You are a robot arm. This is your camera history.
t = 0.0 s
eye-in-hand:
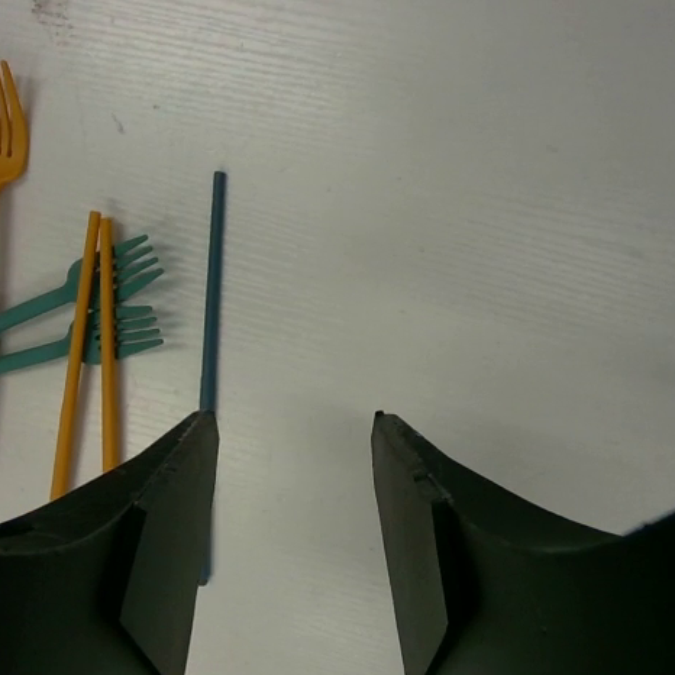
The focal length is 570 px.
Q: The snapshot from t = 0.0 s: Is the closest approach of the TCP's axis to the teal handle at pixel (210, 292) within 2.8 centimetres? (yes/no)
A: No
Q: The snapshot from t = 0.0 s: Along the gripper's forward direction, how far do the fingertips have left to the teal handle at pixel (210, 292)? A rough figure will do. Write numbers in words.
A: Nine centimetres
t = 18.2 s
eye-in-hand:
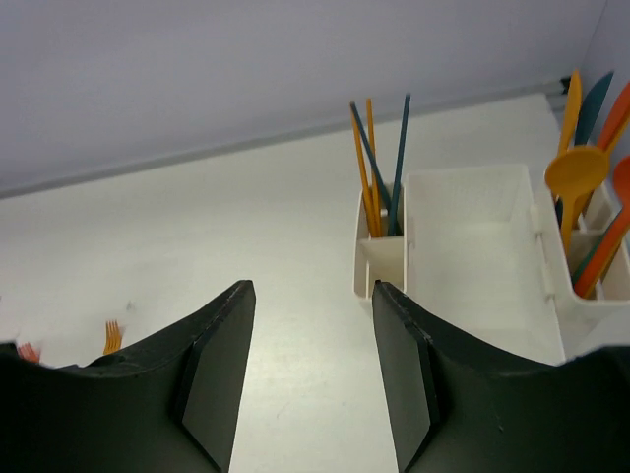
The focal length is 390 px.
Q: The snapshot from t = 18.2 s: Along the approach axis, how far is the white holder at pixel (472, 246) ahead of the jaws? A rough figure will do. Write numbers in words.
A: Twenty-one centimetres
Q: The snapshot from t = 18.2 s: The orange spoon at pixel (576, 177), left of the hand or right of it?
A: Right
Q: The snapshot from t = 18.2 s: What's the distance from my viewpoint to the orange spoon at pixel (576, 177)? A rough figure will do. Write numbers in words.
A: Twenty-nine centimetres
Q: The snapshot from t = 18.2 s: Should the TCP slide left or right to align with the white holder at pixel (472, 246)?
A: Right
